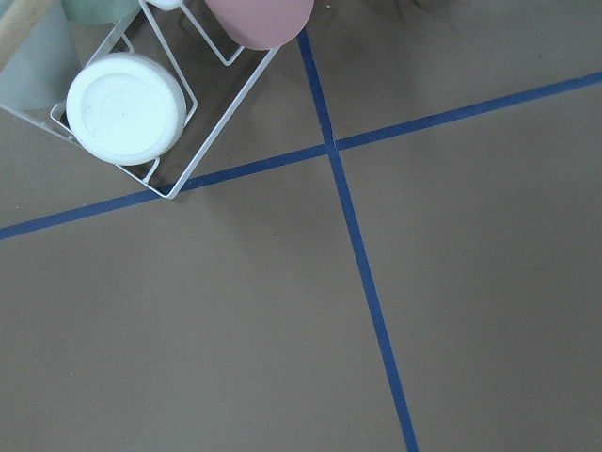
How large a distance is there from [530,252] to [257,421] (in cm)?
28.5

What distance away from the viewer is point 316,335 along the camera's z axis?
0.389 metres

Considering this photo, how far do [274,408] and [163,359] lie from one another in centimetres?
10.8

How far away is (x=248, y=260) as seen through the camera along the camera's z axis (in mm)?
393

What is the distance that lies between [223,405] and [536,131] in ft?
1.220

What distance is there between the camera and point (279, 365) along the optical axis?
1.276 ft

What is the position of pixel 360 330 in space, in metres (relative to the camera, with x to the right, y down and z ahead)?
(0.053, 0.091, 0.389)

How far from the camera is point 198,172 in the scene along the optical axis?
0.396 meters

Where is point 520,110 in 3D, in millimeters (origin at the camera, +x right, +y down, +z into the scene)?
(197, -106, 394)

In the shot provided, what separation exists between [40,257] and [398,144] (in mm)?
338

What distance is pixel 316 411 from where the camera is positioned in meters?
0.387

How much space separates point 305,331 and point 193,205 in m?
0.151

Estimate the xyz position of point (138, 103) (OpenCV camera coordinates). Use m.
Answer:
(-0.088, -0.068, 0.236)

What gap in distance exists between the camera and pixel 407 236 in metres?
0.391

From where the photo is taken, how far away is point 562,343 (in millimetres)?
386

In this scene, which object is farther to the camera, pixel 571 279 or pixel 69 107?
pixel 571 279

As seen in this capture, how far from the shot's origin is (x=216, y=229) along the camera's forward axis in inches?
15.51

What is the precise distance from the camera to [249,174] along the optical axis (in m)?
0.395

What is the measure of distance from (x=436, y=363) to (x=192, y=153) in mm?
288

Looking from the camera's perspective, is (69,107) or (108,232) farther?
(108,232)
